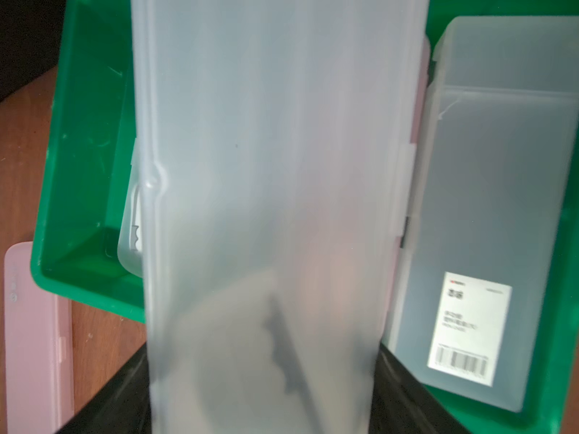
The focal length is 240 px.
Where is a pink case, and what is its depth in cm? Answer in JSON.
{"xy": [37, 311], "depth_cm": 26.9}
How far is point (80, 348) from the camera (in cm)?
26.4
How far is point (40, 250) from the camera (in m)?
0.210
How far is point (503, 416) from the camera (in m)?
0.139
